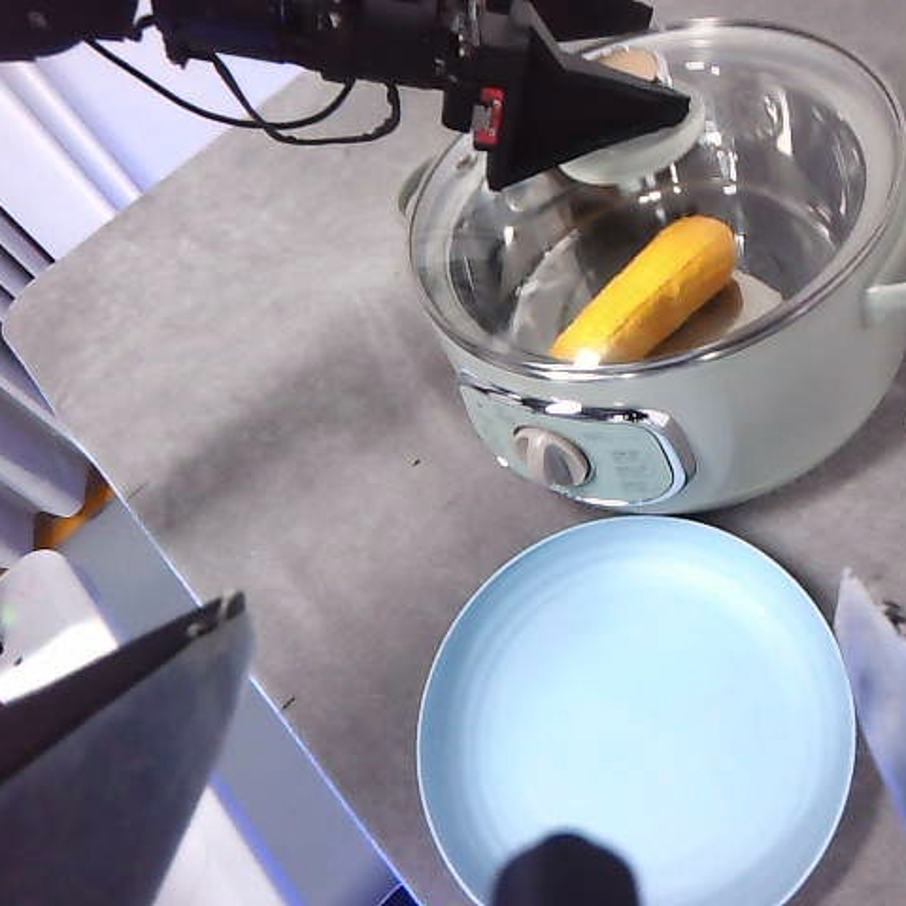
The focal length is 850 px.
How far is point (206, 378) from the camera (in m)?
0.635
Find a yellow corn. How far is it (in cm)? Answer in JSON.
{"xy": [646, 287], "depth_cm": 44.4}
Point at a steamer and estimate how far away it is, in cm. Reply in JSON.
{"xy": [765, 433], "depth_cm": 38.7}
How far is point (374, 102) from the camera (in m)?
0.789
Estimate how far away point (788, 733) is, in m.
0.378
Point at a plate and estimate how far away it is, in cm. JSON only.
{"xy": [635, 708], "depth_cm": 40.4}
